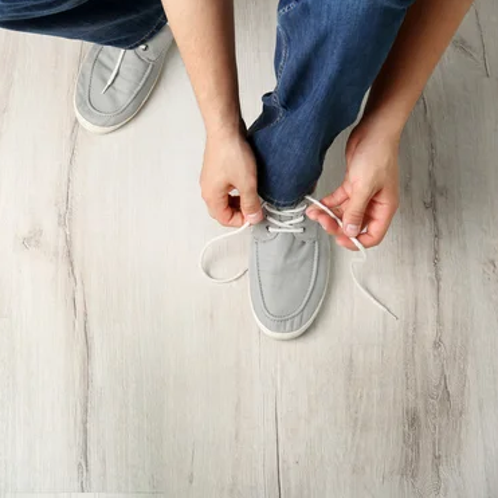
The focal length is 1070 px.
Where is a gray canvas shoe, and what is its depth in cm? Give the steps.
Pixel: (289, 269)
Opposite edges: (269, 204), (308, 328)
Size in pixels = √((308 - 269)² + (328 - 204)²) = 130 px
Real size ≈ 16.5 cm
Distance from the camera = focal length · real size / size in pixels = 1070 · 16.5 / 130 = 135.8 cm
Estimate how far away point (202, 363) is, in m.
1.369
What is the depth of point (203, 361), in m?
1.369
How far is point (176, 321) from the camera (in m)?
1.386
